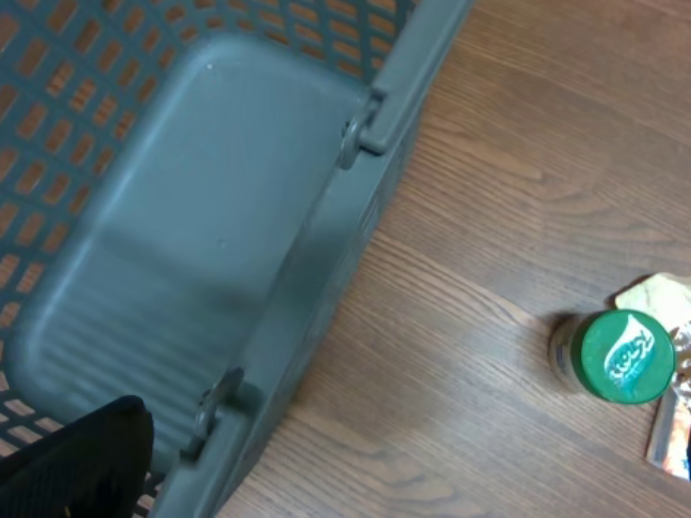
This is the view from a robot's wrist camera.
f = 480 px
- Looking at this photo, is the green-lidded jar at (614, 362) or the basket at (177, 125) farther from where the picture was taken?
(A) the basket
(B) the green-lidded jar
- (A)
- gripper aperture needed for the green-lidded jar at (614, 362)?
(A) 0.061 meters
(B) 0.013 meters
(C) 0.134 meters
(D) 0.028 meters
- (A)
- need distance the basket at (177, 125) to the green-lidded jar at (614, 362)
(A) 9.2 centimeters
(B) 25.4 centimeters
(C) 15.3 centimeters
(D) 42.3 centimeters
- (D)
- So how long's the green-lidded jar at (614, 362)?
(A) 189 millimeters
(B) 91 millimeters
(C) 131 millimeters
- (B)
